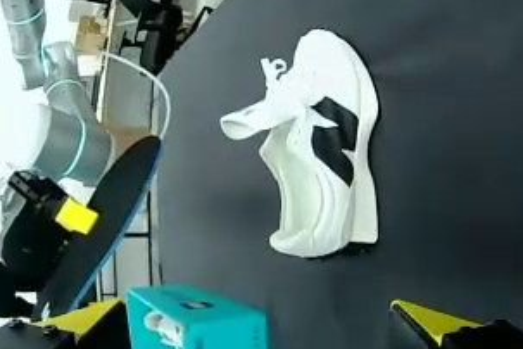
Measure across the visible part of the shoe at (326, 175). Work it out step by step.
True size ≈ 25.0 cm
Edge pixels: (279, 61), (354, 243)
Apparent size = √((354 − 279)² + (243 − 61)²) = 197 px
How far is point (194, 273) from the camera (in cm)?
85.8
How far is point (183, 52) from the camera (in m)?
1.014
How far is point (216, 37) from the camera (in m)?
0.827
